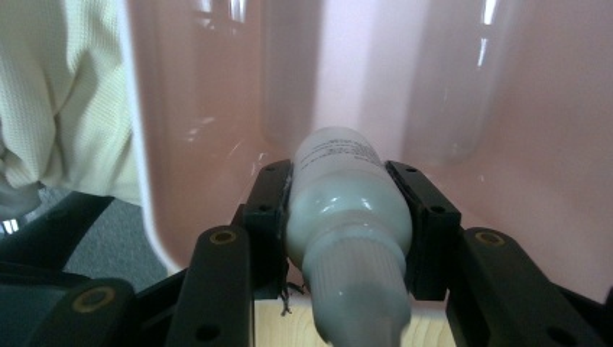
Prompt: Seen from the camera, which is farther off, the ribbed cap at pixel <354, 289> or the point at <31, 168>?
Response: the point at <31, 168>

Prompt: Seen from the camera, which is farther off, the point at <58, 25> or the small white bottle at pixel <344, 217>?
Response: the point at <58, 25>

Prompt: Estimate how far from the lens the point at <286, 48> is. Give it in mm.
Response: about 187 millimetres

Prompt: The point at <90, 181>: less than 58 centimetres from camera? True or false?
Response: true

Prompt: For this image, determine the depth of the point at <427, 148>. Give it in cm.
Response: about 20.4 centimetres

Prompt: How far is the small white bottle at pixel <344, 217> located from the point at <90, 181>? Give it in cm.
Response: about 29.8 centimetres

